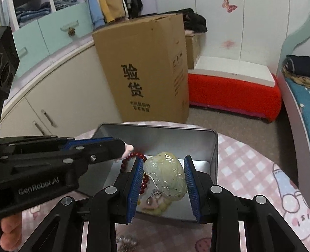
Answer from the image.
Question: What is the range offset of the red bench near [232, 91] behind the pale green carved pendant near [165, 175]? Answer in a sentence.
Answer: How much farther the red bench near [232, 91] is than the pale green carved pendant near [165, 175] from the camera: 87.2 cm.

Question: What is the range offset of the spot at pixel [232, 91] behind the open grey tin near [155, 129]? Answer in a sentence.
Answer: How much farther the spot at pixel [232, 91] is than the open grey tin near [155, 129] from the camera: 81.8 cm.

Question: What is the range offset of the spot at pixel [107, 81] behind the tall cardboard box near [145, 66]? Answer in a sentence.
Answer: How much farther the spot at pixel [107, 81] is than the tall cardboard box near [145, 66] from the camera: 21.0 cm.

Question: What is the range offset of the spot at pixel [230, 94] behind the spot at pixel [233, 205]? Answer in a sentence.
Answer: How much farther the spot at pixel [230, 94] is than the spot at pixel [233, 205] from the camera: 95.0 cm.

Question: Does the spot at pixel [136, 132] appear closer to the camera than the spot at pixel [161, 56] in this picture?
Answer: Yes

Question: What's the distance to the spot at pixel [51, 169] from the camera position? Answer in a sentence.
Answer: The spot at pixel [51, 169] is at a depth of 6.5 cm.

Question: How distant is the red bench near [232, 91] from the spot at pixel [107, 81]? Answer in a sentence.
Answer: The spot at pixel [107, 81] and the red bench near [232, 91] are 89.2 cm apart.

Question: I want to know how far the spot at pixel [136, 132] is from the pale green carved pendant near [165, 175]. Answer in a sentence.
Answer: The direct distance between the spot at pixel [136, 132] and the pale green carved pendant near [165, 175] works out to 8.1 cm.

